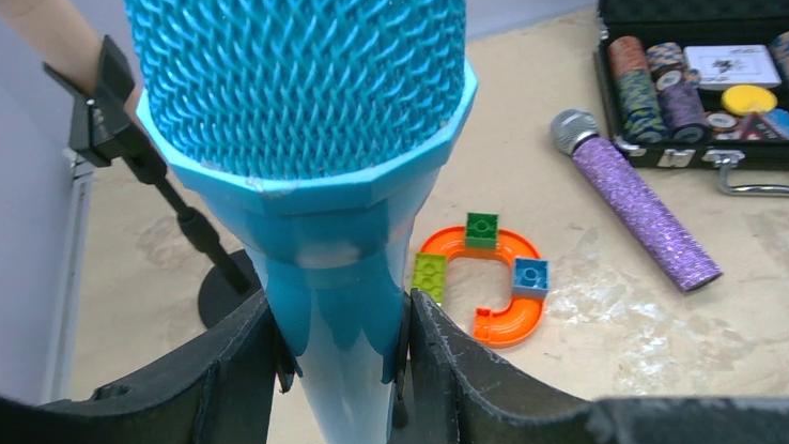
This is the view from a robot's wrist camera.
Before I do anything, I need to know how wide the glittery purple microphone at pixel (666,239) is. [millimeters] 40 mm
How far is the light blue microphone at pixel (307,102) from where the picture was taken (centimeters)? 6.3 cm
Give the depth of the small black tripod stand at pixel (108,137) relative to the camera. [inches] 10.7 in
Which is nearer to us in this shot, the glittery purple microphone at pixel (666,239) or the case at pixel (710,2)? the glittery purple microphone
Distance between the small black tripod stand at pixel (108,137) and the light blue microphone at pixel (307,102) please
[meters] 0.257 m
